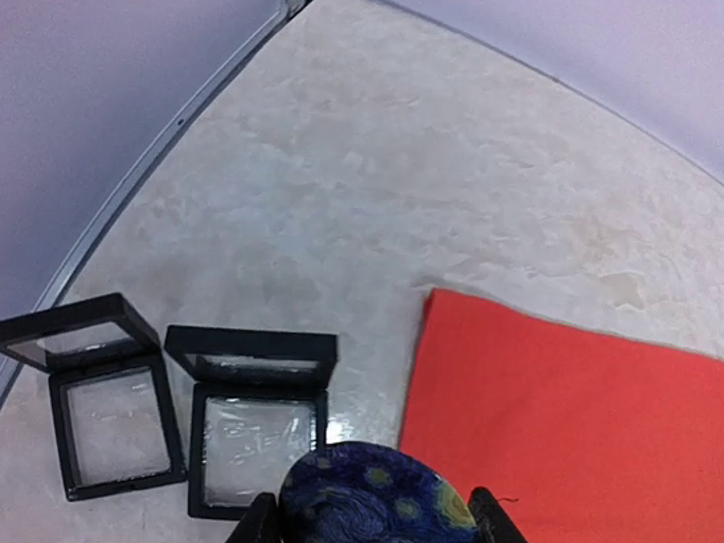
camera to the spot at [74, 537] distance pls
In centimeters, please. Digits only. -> 18.6
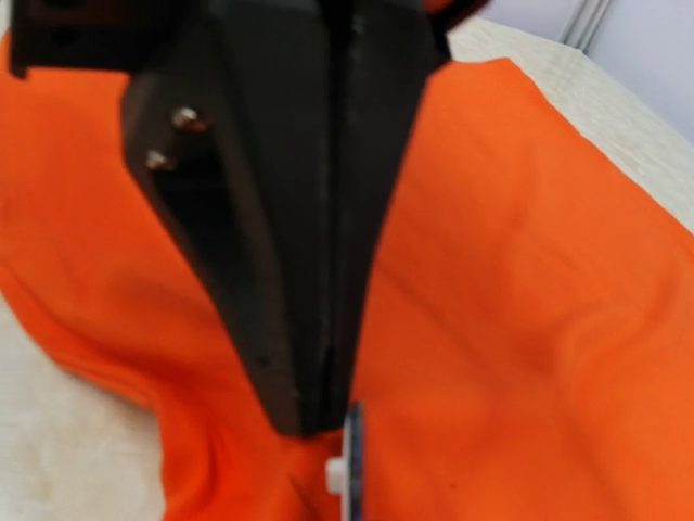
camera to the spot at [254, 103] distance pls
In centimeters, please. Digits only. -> 8.2
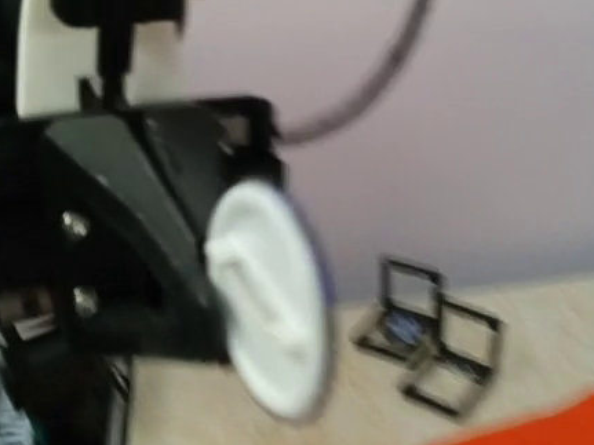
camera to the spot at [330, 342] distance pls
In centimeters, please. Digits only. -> 10.5
